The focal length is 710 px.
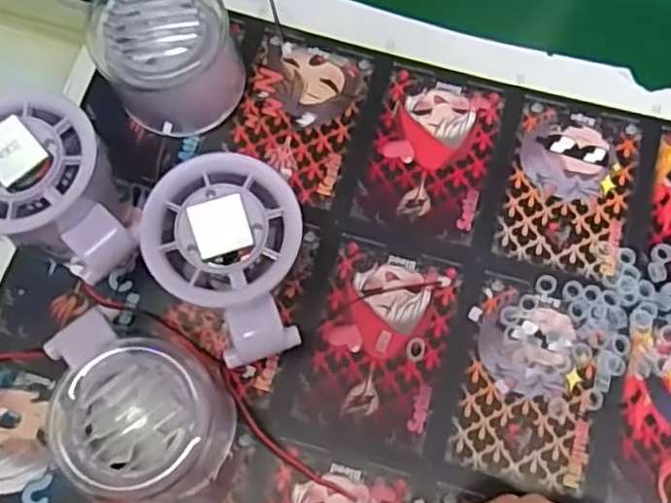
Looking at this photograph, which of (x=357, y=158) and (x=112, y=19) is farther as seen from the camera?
(x=357, y=158)

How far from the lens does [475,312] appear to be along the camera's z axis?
311mm

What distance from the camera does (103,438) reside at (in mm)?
255

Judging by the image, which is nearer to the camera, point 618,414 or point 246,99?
point 618,414

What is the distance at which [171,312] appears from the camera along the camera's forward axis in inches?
12.41

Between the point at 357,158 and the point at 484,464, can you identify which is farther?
the point at 357,158

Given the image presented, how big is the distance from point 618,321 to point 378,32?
7.03 inches

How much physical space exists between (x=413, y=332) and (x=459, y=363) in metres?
0.024

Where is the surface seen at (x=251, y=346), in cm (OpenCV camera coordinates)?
(-3.2, 3.7, 28.0)

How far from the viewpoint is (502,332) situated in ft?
1.008

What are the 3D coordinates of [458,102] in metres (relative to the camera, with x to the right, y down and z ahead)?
(0.060, -0.073, 0.340)

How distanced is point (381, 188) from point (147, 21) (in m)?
0.126

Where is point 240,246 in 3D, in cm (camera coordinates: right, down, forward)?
(-3.6, -0.2, 26.9)

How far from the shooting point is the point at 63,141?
283mm

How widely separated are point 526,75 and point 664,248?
10.6 cm

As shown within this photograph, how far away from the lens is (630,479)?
11.36 inches

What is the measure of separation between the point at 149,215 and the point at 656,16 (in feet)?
2.094

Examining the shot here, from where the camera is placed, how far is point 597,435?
293 millimetres

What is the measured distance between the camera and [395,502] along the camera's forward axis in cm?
29.2

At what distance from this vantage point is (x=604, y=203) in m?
0.322

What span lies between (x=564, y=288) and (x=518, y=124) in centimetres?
8.3
